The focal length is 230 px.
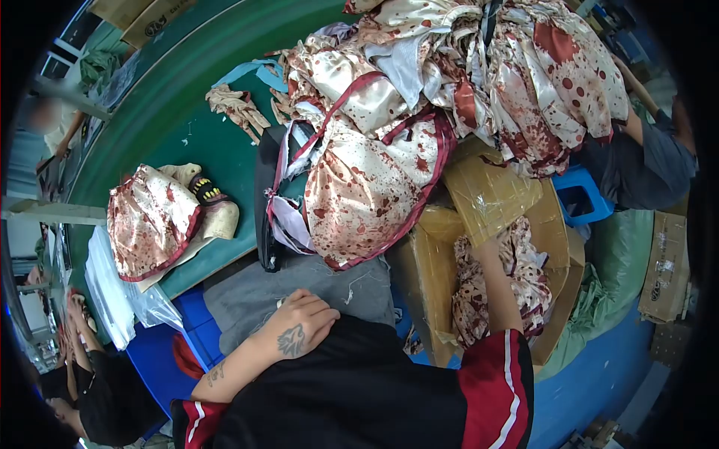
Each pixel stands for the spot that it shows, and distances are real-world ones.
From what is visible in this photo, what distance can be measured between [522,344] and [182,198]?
0.648m

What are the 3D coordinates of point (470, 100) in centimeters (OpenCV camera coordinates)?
(16.9, -18.7, 26.2)

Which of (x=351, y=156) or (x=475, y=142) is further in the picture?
(x=475, y=142)

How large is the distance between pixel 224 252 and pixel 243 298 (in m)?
0.146

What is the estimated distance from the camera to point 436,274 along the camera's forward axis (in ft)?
1.931

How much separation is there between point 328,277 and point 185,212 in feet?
0.928

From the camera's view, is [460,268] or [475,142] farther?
[460,268]

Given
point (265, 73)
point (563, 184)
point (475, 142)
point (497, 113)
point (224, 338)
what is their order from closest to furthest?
point (497, 113), point (265, 73), point (224, 338), point (475, 142), point (563, 184)

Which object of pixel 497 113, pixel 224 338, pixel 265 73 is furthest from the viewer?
pixel 224 338

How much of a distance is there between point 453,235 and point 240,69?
0.743m

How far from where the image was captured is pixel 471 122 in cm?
29.0

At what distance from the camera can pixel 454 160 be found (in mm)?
524

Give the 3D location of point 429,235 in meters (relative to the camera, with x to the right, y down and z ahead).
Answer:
(0.204, 0.015, 0.599)

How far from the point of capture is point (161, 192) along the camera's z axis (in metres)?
0.268

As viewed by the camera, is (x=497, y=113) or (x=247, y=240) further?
(x=247, y=240)

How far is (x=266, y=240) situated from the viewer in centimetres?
34.6

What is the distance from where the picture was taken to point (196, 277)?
35.8 centimetres

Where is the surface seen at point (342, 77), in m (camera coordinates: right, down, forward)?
(-0.015, -0.198, 0.252)

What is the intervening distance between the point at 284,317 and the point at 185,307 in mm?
391

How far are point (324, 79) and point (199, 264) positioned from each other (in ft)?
1.226

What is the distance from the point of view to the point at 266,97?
0.351 meters

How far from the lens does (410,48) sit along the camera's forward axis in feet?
0.703

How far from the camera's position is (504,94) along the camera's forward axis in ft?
0.690
